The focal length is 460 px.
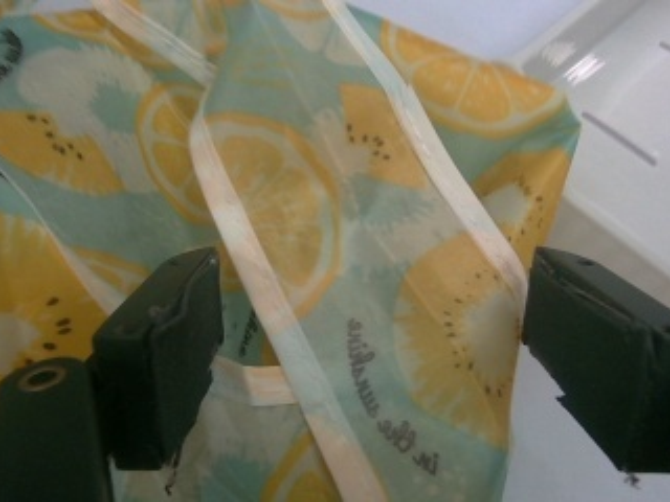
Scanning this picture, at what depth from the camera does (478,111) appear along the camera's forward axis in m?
0.12

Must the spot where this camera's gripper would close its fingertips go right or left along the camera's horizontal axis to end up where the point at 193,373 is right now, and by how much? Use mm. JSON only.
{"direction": "left", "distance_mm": 32}

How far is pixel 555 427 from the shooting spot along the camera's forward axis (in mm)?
147

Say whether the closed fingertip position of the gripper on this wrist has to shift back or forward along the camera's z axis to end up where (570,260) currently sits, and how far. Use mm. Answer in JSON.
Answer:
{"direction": "back", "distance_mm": 24}

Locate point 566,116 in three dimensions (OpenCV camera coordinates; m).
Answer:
(0.062, -0.036, 0.121)

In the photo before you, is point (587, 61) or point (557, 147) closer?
point (557, 147)

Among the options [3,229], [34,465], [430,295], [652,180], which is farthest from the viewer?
[652,180]

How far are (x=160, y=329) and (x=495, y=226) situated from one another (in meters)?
0.07

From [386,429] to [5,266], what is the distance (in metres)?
0.08

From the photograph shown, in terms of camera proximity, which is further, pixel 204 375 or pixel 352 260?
pixel 352 260

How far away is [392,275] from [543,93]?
0.212 ft

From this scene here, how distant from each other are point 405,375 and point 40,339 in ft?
0.23

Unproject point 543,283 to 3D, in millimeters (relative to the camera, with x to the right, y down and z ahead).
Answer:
(41, 6, 88)

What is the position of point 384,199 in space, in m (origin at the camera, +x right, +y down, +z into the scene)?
(0.012, -0.013, 0.115)

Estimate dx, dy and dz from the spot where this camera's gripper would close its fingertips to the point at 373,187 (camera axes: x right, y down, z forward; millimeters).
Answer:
(1, -23, 3)

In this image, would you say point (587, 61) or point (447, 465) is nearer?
point (447, 465)

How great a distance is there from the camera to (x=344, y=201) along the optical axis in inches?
4.52

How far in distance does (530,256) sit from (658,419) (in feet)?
0.14

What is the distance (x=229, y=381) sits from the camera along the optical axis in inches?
3.31

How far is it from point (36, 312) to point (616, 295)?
0.10 m

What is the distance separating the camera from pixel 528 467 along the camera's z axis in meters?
0.14

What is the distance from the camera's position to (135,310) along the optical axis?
0.224 feet

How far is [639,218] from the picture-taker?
17.4cm

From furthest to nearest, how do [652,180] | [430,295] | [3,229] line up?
1. [652,180]
2. [430,295]
3. [3,229]

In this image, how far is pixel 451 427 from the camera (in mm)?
96

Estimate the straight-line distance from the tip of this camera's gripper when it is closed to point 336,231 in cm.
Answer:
1.4

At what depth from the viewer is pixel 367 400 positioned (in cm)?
9.7
